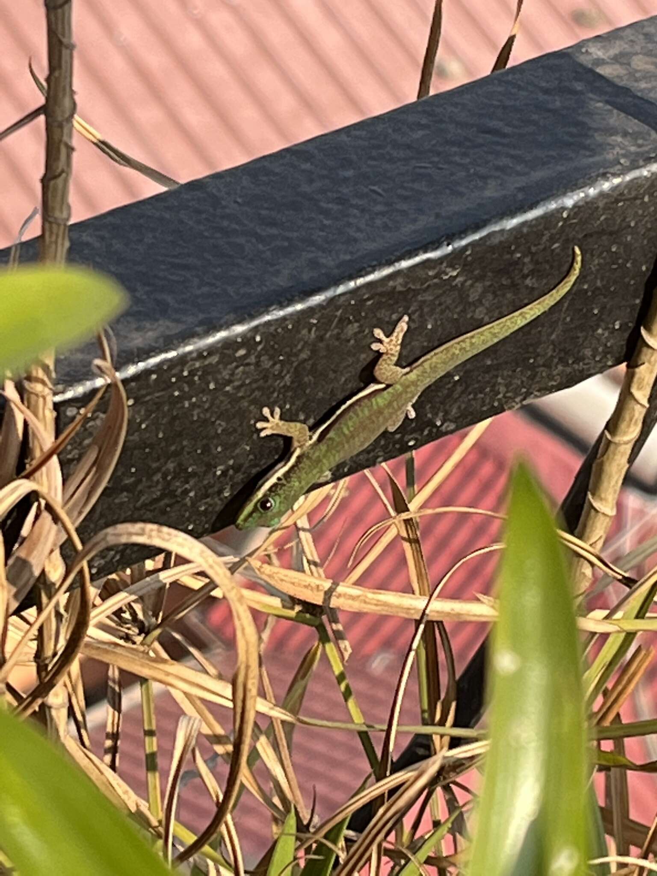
**Question:** What distance is the green gecko seen at (x=372, y=409) from the camera at?
**Answer:** Around 0.447 metres.

**Question:** How far into the scene is pixel (x=339, y=208), counting from the camera?
**Answer:** Around 0.472 metres.

**Question:** At what distance from the camera does pixel (x=355, y=218) appear?
**Answer:** Around 0.469 metres.

**Question:** Is pixel (x=526, y=297) in excess of 0.3 metres from the lens?
**Answer:** Yes.

**Question:** Checking: how far is pixel (x=391, y=252) from my camera right now?
**Answer:** Around 0.449 metres.

**Question:** Please compute the straight-line distance between the green gecko seen at (x=372, y=409) and pixel (x=339, y=208).
**Answer:** Around 0.058 metres.

